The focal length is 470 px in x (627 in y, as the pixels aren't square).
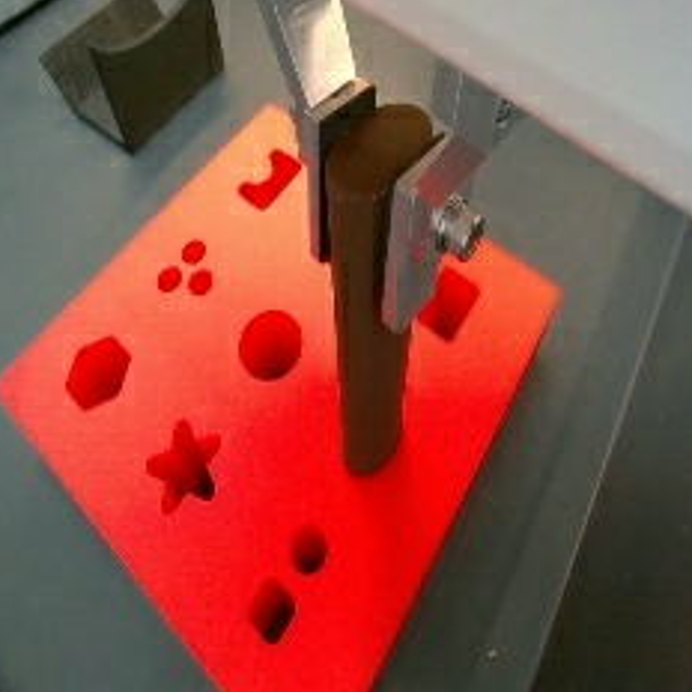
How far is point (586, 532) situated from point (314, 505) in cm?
15.2

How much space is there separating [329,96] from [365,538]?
0.145 meters

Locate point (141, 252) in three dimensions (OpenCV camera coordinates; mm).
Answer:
(-127, -44, 289)

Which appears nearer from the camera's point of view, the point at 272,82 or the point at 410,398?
the point at 410,398

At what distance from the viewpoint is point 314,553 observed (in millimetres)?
225

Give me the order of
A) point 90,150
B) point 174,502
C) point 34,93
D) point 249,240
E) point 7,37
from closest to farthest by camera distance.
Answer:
point 174,502
point 249,240
point 90,150
point 34,93
point 7,37

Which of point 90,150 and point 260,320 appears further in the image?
point 90,150

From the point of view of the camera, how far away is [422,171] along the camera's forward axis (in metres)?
0.108

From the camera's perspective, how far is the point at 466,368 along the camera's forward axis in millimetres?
247

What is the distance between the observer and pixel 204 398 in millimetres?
244

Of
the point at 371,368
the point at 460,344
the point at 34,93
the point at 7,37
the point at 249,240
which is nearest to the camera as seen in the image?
the point at 371,368

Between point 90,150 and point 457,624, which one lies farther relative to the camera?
point 90,150

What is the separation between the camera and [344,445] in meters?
0.212

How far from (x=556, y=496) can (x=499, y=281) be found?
9.8cm

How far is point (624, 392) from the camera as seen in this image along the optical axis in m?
0.293

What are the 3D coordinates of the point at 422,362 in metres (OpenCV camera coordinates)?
(0.040, 0.007, 0.249)

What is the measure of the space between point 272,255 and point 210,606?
15.3cm

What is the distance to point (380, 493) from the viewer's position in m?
0.219

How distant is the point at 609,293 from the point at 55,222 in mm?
424

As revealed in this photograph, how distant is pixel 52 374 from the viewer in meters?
0.252

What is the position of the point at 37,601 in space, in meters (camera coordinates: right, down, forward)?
(-0.169, 0.105, 0.249)

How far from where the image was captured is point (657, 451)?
0.237 meters

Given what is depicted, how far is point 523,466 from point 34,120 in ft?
1.552
